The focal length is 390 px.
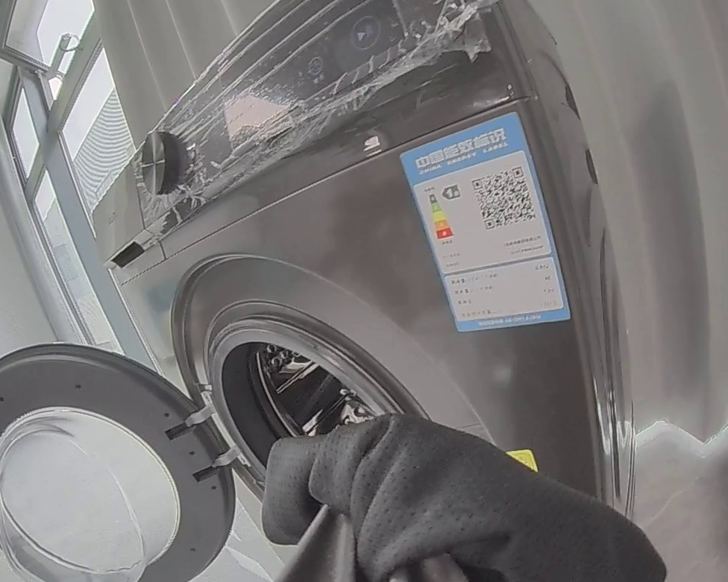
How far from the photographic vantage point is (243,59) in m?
0.240

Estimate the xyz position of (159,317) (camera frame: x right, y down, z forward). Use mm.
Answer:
(-274, 35, 483)

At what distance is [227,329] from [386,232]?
238 millimetres

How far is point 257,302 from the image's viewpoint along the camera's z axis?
13.87 inches

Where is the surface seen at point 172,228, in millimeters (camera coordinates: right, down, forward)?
(-192, -64, 364)

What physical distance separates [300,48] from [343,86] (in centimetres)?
4.6

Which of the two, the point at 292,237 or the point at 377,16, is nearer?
the point at 377,16

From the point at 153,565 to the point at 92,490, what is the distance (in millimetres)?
176

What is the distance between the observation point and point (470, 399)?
0.250 m

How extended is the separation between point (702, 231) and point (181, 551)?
0.992 meters

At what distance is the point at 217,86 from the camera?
263mm

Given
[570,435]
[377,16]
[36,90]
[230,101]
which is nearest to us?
[377,16]

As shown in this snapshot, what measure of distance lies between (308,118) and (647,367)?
0.832 metres

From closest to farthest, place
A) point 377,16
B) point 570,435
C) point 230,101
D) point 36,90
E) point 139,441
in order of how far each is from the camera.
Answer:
point 377,16 → point 570,435 → point 230,101 → point 139,441 → point 36,90

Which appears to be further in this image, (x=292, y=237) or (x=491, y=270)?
(x=292, y=237)

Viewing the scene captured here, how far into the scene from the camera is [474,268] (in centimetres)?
21.2

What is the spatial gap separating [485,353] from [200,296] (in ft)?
1.018

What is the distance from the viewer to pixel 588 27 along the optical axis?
1.792ft

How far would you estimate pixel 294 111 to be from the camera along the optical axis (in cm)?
22.2

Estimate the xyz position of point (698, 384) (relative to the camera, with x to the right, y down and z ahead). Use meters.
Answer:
(0.672, 0.185, 0.617)

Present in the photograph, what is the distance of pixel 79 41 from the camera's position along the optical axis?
5.281 ft

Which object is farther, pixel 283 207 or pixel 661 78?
pixel 661 78

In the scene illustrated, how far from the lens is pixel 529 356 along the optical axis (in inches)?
8.40
